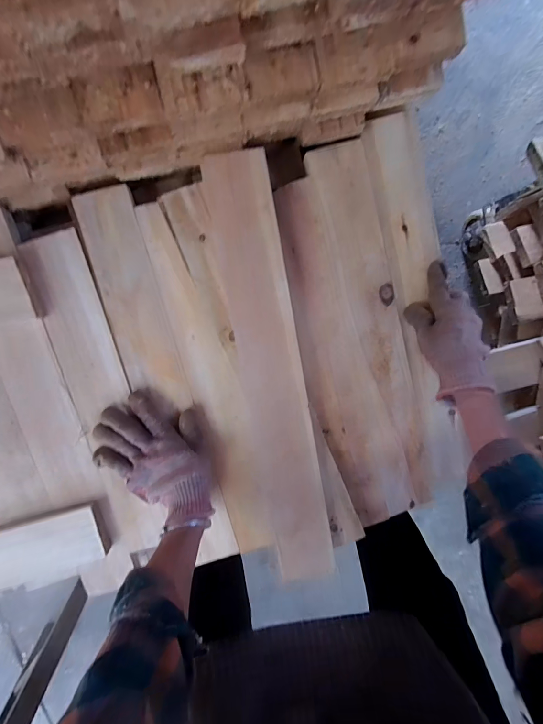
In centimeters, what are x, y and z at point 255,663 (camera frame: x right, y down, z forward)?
(-2.3, 41.6, 48.3)

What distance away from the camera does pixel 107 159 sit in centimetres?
35.1

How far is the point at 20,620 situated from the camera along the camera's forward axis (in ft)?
3.139

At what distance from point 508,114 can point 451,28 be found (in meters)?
0.785

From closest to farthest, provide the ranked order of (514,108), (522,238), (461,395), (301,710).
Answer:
(461,395) < (301,710) < (522,238) < (514,108)

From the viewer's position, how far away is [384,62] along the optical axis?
0.323m

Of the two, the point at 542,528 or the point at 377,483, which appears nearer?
the point at 542,528

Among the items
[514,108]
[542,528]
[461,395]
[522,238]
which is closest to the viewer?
[542,528]

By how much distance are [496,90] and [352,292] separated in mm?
870

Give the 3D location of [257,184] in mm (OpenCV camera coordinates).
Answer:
(-16, -198, 390)

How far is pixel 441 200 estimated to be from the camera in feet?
2.988

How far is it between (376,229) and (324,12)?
221 mm

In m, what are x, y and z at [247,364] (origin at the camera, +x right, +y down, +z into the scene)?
(-0.028, 0.003, 0.420)

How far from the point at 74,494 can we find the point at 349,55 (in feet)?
1.885

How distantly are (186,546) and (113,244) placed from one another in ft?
1.182

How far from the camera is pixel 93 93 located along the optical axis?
305 mm

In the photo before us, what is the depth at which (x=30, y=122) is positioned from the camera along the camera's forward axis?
1.011 feet

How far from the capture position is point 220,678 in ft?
1.507

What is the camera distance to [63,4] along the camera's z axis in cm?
19.9

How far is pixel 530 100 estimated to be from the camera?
34.84 inches

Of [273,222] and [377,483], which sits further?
[377,483]

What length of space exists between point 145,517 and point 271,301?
334 millimetres

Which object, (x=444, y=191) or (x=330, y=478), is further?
(x=444, y=191)
